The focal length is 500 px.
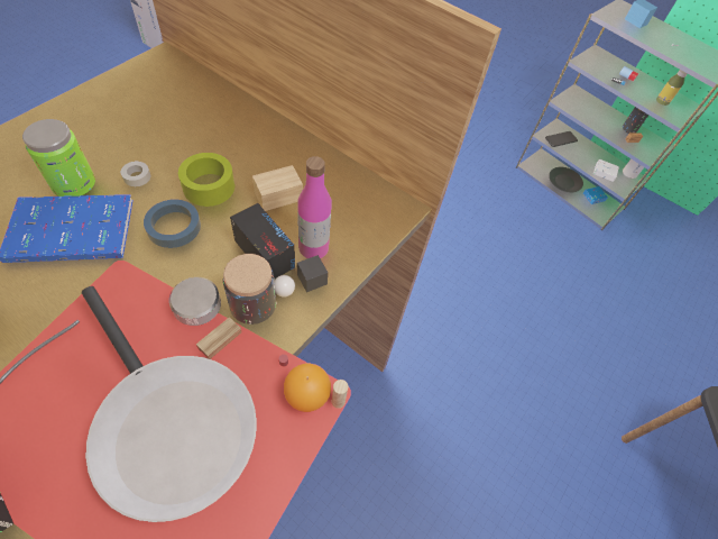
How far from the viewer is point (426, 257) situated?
7.033ft

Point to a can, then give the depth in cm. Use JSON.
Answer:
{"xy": [195, 301], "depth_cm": 86.7}

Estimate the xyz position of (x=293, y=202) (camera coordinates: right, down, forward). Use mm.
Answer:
(-139, -141, 1054)

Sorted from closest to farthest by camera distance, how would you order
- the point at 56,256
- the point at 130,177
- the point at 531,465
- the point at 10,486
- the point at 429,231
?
the point at 10,486, the point at 56,256, the point at 130,177, the point at 429,231, the point at 531,465

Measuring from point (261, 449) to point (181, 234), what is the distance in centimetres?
43.6

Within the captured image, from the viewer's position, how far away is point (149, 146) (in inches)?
43.67

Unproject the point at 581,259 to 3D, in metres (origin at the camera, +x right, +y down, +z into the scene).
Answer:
(0.988, -0.042, 2.212)

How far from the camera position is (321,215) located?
87.2 centimetres

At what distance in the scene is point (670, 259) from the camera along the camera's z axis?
225.8 centimetres

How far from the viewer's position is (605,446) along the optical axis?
1758 mm

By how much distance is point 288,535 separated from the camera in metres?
1.519

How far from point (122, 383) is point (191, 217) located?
14.44 inches

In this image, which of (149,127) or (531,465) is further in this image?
(531,465)

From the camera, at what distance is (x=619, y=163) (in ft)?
7.464

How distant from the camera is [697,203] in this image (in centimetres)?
239.0

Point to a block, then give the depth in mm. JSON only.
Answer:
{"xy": [277, 188], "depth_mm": 1009}

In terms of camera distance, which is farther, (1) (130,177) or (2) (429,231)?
(2) (429,231)

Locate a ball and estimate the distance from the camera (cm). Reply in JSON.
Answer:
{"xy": [284, 285], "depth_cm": 89.8}

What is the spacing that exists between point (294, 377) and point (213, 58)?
870 mm

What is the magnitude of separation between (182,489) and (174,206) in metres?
0.534
